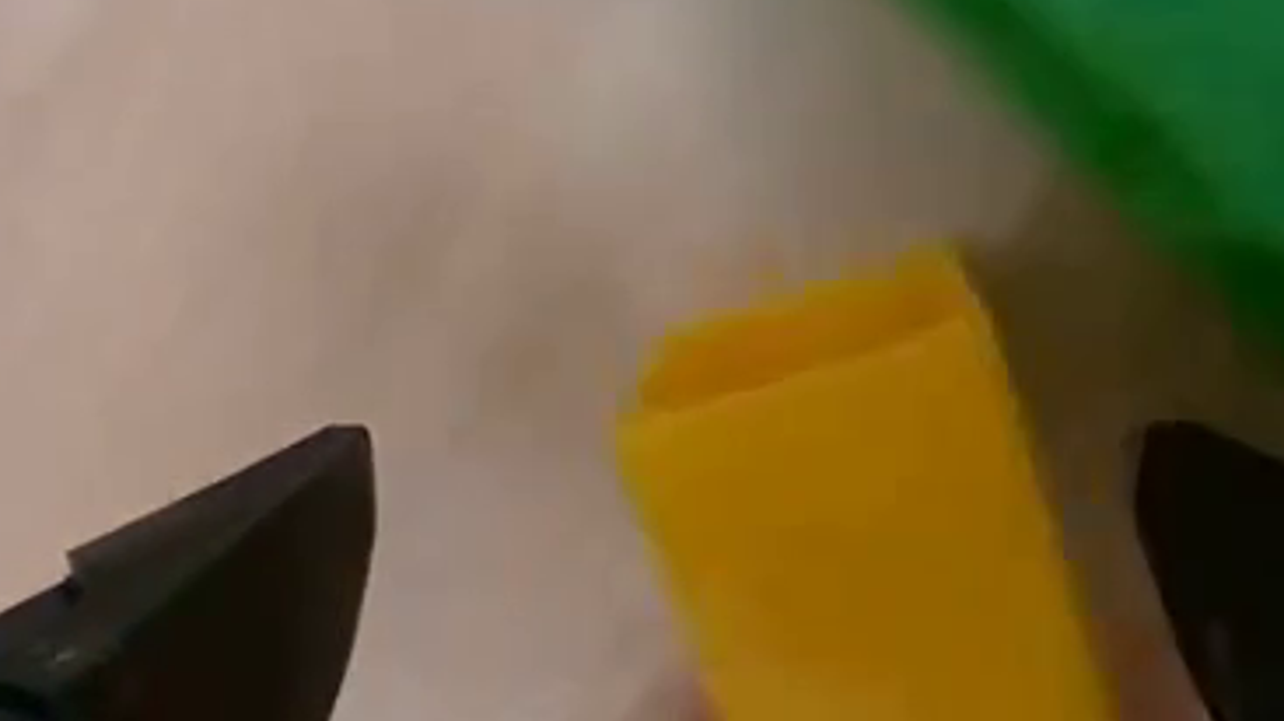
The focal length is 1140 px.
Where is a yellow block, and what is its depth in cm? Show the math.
Pixel: (862, 554)
Edges: (701, 672), (1060, 553)
Size in the image = sqrt((1060 - 701)**2 + (672 - 553)**2) = 378 px
Physical size ~ 3.3 cm
Depth = focal length * physical size / size in the image = 1140 * 3.3 / 378 = 10.0 cm
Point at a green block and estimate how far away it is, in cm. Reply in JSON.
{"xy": [1247, 54], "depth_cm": 8.1}
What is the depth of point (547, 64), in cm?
12.0
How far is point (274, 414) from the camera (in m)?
0.134
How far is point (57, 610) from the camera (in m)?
0.070
